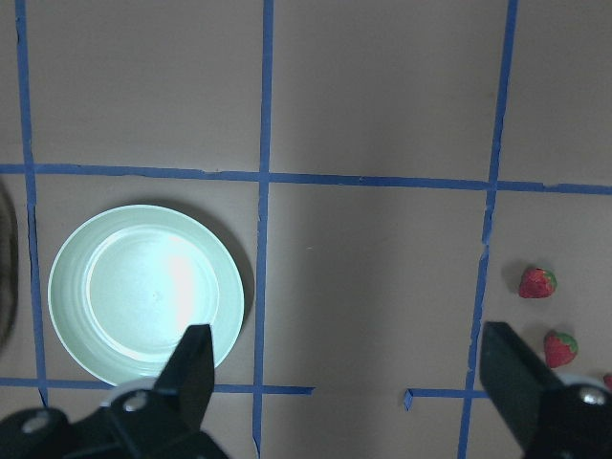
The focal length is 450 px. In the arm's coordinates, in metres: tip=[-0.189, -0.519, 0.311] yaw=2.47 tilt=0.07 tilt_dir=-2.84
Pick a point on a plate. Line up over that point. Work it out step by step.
Plate: at (141, 273)
Spot straight below the gripper: (319, 221)
Offset right in the image ≈ -0.187 m
Offset up in the image ≈ -0.049 m
Image right, in the arm's axes = (cos(yaw), sin(yaw)) = (cos(2.47), sin(2.47)) = (-0.783, 0.622)
Image up, in the arm's axes = (-sin(yaw), cos(yaw)) = (-0.622, -0.783)
Move = offset right * image right + offset up * image up = -0.187 * (-0.783, 0.622) + (-0.049) * (-0.622, -0.783) = (0.177, -0.078) m
Goal = tip + move = (-0.189, -0.519) + (0.177, -0.078) = (-0.012, -0.597) m
Distance to move = sqrt(0.177^2 + (-0.078)^2) = 0.193 m
Lined up to begin with (within 0.02 m)? 0.193 >= 0.02, so no
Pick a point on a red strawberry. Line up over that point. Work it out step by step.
Red strawberry: at (538, 282)
Spot straight below the gripper: (319, 221)
Offset right in the image ≈ 0.223 m
Offset up in the image ≈ -0.064 m
Image right, in the arm's axes = (cos(yaw), sin(yaw)) = (cos(2.47), sin(2.47)) = (-0.783, 0.622)
Image up, in the arm's axes = (-sin(yaw), cos(yaw)) = (-0.622, -0.783)
Move = offset right * image right + offset up * image up = 0.223 * (-0.783, 0.622) + (-0.064) * (-0.622, -0.783) = (-0.135, 0.189) m
Goal = tip + move = (-0.189, -0.519) + (-0.135, 0.189) = (-0.324, -0.330) m
Distance to move = sqrt((-0.135)^2 + 0.189^2) = 0.232 m
Lined up to begin with (within 0.02 m)? 0.232 >= 0.02, so no
